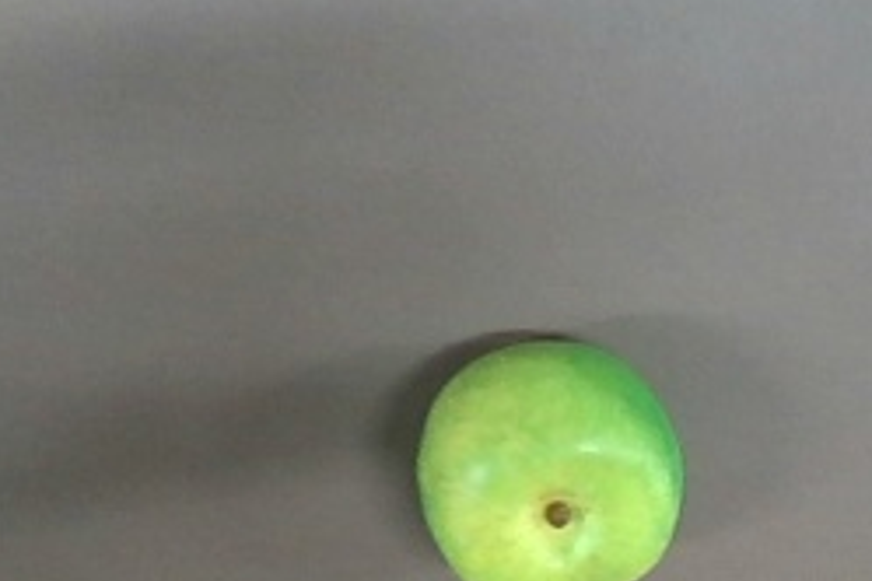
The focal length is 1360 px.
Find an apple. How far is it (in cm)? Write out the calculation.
Pixel: (551, 477)
Endpoints: (426, 515), (679, 431)
Size in the image = sqrt((679 - 426)**2 + (515 - 431)**2) = 267 px
Actual size ~ 8.1 cm
Distance = focal length * actual size / size in the image = 1360 * 8.1 / 267 = 41.3 cm
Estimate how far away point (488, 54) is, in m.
0.416
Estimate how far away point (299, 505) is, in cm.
46.8
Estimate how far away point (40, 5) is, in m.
0.406
